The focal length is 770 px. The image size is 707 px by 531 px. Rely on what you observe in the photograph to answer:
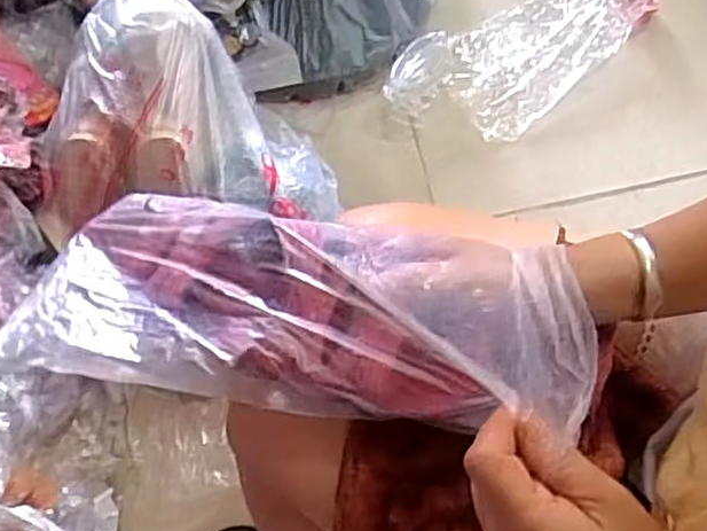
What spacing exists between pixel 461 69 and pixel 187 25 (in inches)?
16.93

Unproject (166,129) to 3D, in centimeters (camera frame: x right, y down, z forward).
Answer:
(-20.6, -15.1, 86.4)

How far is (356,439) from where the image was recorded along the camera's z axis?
485 millimetres

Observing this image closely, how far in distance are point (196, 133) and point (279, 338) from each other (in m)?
0.511

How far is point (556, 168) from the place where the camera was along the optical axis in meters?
1.112

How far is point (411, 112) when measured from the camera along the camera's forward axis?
113.3 centimetres

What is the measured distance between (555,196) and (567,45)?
25.8 cm

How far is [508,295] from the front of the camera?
0.419 meters

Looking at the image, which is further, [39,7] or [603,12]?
[603,12]

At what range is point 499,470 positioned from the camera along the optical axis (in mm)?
331

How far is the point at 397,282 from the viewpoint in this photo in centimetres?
42.5

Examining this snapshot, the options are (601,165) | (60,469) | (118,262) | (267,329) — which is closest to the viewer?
(267,329)

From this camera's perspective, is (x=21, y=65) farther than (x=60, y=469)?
Yes

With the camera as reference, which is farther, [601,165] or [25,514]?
[601,165]

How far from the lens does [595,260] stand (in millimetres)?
454

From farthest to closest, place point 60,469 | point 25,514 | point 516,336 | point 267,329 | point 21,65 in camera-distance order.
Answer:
1. point 21,65
2. point 60,469
3. point 25,514
4. point 267,329
5. point 516,336

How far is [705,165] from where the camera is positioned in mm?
1115

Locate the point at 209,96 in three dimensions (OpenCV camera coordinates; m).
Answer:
(-0.171, -0.200, 0.923)

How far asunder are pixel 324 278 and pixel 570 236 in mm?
754

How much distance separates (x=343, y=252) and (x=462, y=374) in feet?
0.354

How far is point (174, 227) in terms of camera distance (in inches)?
20.20

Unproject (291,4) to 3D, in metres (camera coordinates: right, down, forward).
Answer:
(-0.088, -0.372, 1.099)

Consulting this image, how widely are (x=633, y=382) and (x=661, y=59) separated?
33.24 inches
